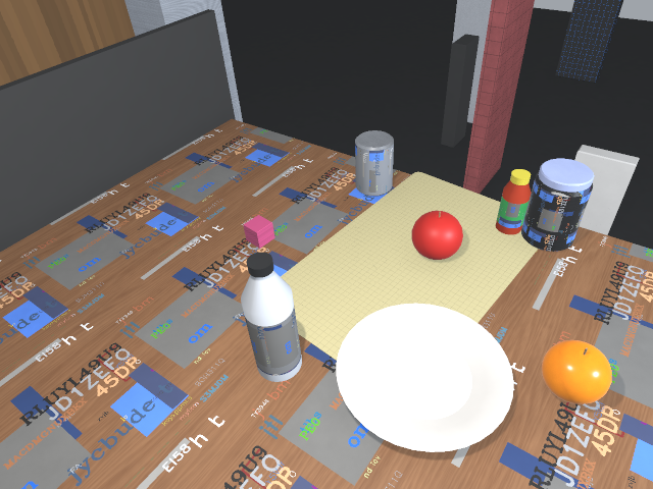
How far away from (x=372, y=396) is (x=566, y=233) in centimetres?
42.8

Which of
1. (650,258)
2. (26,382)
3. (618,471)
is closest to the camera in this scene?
(618,471)

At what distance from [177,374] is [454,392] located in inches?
14.84

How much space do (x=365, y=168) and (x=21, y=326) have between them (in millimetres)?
640

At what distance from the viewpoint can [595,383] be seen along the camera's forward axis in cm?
56.9

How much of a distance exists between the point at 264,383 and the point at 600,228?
1.755 m

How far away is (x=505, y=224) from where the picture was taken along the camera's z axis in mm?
854

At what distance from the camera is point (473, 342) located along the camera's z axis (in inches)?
26.64

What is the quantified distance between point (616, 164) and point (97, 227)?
1725 millimetres

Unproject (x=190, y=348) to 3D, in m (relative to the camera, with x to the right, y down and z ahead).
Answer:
(-0.199, 0.153, 0.712)

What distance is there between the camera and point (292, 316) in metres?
0.605

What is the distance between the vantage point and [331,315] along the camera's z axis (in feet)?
2.445

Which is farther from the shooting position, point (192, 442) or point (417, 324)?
point (417, 324)

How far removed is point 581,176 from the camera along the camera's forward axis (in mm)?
750

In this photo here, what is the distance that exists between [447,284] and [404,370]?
0.602 ft

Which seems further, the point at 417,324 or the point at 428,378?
the point at 417,324

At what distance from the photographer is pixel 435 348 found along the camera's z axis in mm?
683

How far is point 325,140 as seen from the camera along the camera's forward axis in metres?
2.813

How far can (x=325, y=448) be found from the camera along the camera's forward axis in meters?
0.587

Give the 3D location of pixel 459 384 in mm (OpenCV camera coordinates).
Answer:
(174, 183, 638)

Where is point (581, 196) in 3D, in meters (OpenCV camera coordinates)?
(0.389, -0.074, 0.746)

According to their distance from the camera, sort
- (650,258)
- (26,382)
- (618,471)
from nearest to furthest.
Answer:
(618,471), (26,382), (650,258)
